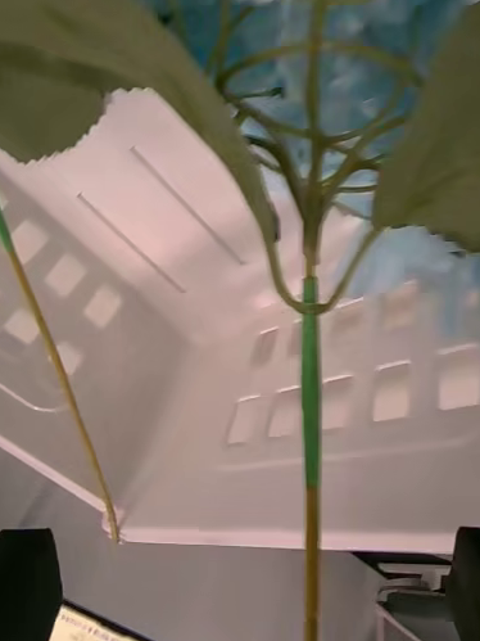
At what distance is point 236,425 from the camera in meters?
0.232

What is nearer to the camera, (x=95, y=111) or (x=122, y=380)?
(x=95, y=111)

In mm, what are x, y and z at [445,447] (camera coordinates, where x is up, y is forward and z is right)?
(-39, 153, 63)

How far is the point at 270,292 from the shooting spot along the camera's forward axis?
254 millimetres

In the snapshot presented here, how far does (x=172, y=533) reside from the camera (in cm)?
22.1

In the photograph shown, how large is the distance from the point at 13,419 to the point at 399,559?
2.767 meters

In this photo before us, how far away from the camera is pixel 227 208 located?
22.5 cm

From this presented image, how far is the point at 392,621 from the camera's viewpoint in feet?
5.803

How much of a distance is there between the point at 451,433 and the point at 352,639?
263.1cm

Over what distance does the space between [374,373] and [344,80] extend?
0.347ft

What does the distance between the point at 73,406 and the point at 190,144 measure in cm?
13.8

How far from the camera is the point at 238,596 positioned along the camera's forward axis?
208.8 cm

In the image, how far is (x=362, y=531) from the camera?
15.7 centimetres

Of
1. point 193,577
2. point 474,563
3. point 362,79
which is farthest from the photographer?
point 193,577

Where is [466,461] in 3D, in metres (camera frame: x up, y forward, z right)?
(-0.041, 0.146, 0.066)

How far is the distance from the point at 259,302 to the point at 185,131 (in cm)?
9.6

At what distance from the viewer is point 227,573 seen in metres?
2.093

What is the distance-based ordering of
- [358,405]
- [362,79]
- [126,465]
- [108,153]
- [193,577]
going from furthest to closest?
1. [193,577]
2. [126,465]
3. [108,153]
4. [358,405]
5. [362,79]

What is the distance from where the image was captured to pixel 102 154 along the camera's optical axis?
0.734 ft

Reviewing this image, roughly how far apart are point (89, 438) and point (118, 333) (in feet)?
0.186

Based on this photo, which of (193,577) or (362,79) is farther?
(193,577)

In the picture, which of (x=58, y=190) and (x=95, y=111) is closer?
(x=95, y=111)

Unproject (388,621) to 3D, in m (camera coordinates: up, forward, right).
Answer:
(-1.054, 1.791, 0.521)
